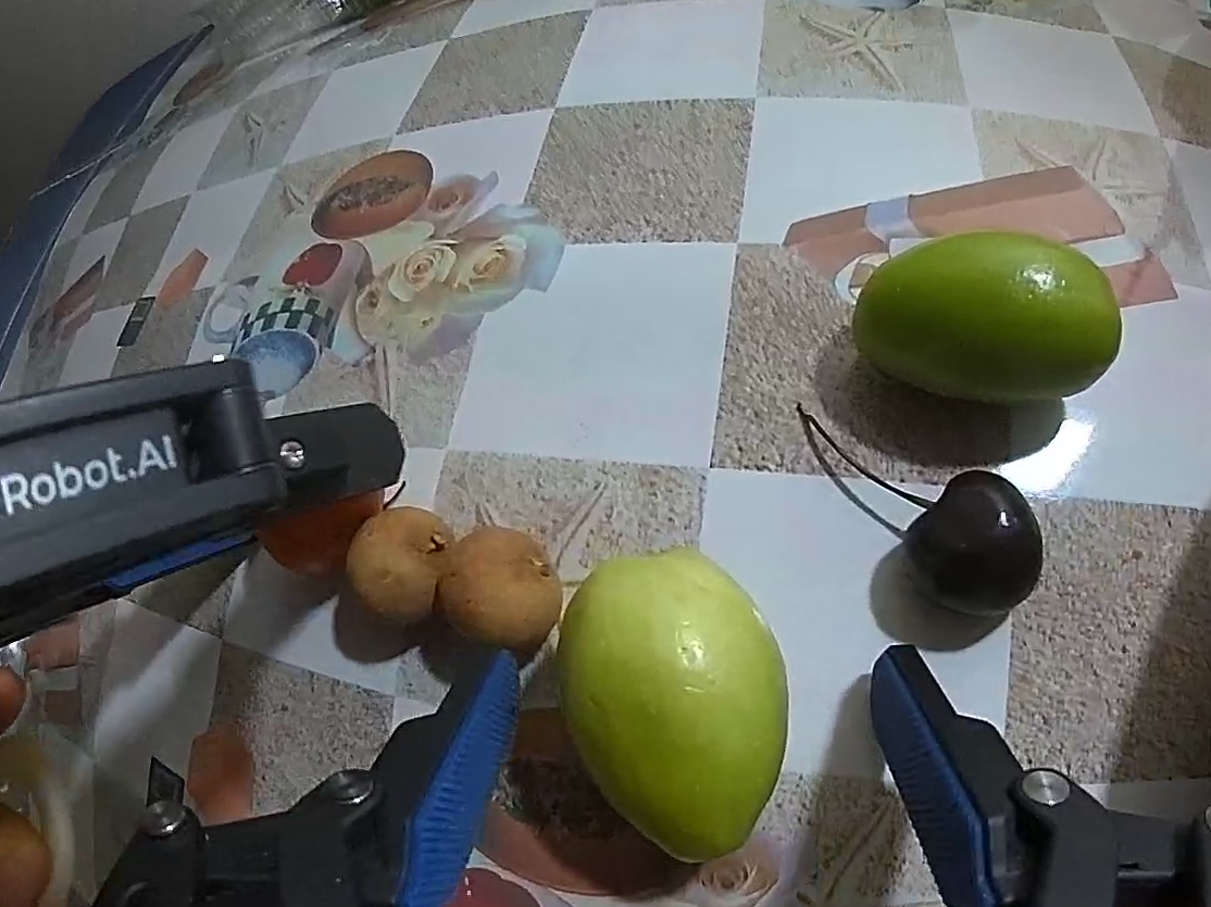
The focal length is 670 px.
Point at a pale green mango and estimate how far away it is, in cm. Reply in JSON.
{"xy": [676, 705], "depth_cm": 9.6}
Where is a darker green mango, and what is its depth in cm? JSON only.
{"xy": [986, 330], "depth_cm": 11.4}
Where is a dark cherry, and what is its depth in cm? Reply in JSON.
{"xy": [975, 542], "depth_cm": 11.2}
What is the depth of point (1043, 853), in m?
0.062
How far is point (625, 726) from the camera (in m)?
0.097
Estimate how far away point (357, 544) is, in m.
0.129
